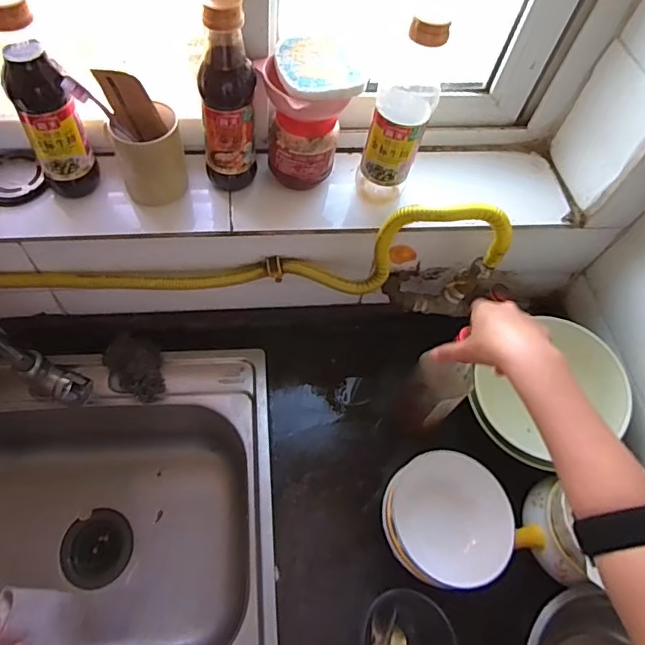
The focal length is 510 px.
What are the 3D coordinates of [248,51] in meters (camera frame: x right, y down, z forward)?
(-0.082, -0.296, 0.513)

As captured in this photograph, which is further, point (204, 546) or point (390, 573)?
point (204, 546)

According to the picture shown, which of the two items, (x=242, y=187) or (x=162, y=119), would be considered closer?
(x=162, y=119)

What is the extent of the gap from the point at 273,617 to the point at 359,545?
0.135 m

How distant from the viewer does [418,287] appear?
78.1 cm

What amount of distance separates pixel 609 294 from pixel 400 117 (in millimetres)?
433

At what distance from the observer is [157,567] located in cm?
85.8

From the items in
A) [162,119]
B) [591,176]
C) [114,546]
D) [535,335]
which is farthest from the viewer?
[114,546]

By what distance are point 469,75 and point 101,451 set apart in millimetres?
829

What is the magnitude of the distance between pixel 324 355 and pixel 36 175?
49.0cm

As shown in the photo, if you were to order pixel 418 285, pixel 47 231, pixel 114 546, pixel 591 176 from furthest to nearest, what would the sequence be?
pixel 114 546, pixel 418 285, pixel 591 176, pixel 47 231

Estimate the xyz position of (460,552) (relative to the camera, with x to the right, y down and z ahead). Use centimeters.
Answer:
(15.5, 25.8, 64.8)

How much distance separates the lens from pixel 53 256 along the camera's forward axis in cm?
63.2

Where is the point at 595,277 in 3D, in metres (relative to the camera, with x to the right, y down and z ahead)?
(0.398, -0.075, 0.783)

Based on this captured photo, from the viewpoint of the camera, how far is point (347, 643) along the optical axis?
67.6 centimetres

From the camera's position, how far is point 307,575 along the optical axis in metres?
0.695

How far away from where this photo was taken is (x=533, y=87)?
2.183 feet

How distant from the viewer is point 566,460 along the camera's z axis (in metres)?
0.409

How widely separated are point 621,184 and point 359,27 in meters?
0.369

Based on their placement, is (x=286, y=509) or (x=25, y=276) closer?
(x=25, y=276)

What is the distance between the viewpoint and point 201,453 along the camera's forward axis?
92.3cm

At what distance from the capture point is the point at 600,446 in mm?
396

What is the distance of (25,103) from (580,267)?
78.0 cm
